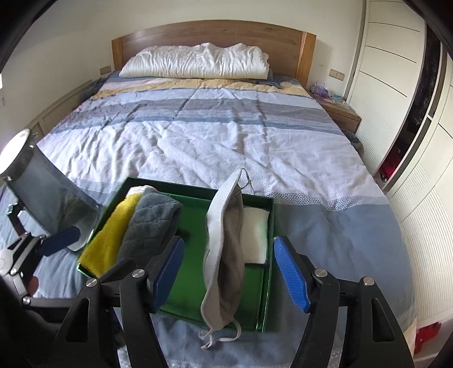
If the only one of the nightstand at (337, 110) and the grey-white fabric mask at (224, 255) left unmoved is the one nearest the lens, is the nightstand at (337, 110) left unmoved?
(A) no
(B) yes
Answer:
(A) no
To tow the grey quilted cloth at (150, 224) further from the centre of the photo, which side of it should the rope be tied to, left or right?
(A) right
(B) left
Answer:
(B) left
